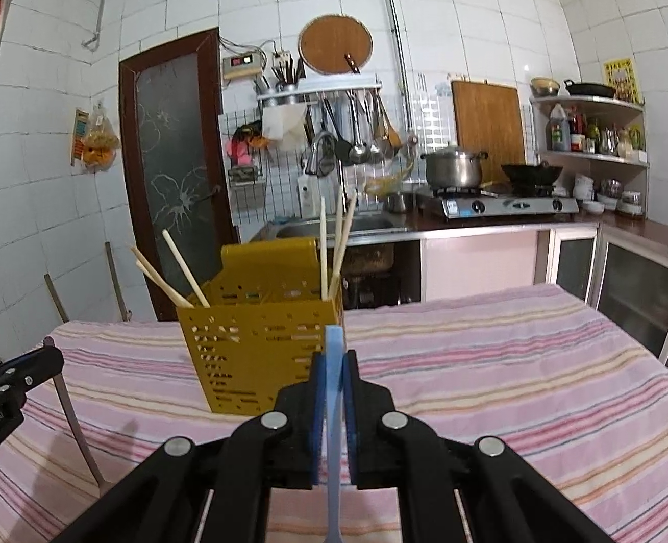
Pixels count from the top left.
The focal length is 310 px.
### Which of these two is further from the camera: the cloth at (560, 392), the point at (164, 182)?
the point at (164, 182)

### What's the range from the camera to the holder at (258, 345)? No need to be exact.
27 centimetres

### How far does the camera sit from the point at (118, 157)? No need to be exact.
142 centimetres

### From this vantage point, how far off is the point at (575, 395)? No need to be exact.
24 centimetres

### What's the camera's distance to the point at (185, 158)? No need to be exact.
147 centimetres

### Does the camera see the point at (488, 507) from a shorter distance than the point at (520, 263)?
yes

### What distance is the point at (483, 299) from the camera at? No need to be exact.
47 centimetres

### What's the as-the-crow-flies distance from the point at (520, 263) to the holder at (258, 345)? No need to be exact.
123 centimetres

